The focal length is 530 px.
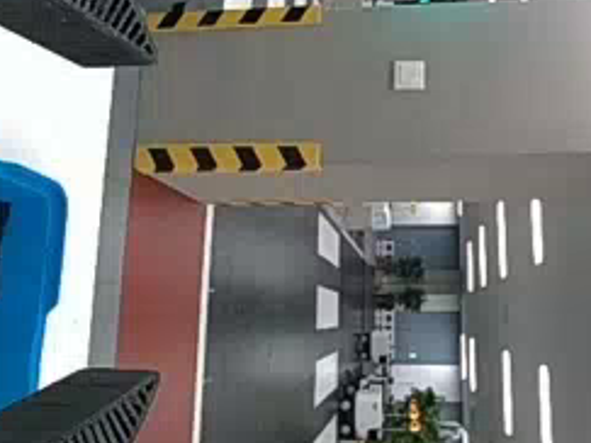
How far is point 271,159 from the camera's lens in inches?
85.65

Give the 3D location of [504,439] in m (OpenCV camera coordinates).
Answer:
(3.093, 3.223, 7.533)

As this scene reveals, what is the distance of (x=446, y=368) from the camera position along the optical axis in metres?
12.477

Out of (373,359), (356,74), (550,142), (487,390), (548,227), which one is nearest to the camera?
(550,142)

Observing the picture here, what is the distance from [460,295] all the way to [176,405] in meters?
10.741

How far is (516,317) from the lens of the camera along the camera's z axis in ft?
23.647

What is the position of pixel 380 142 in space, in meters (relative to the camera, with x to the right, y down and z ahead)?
(0.341, -0.314, 2.067)

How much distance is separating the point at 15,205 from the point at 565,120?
1947mm

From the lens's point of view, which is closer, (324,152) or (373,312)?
(324,152)

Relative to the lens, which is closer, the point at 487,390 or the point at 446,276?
the point at 487,390

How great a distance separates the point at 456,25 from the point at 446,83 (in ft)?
0.862

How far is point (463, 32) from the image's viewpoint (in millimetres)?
2082

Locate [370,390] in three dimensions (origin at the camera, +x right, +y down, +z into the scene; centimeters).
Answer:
(123.1, 272.4, 846.0)

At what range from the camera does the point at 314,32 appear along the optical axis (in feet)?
7.285

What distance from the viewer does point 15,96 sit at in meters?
0.578

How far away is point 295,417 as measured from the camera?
557.7 centimetres

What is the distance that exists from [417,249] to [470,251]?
1.843 metres

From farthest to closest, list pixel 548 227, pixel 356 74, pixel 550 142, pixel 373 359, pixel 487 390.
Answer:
pixel 373 359 → pixel 487 390 → pixel 548 227 → pixel 356 74 → pixel 550 142

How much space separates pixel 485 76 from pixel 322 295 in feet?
17.448

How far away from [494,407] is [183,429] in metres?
7.218

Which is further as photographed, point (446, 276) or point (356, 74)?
point (446, 276)

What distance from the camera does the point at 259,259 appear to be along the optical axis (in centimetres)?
432.7

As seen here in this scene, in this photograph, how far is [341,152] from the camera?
2.094 m
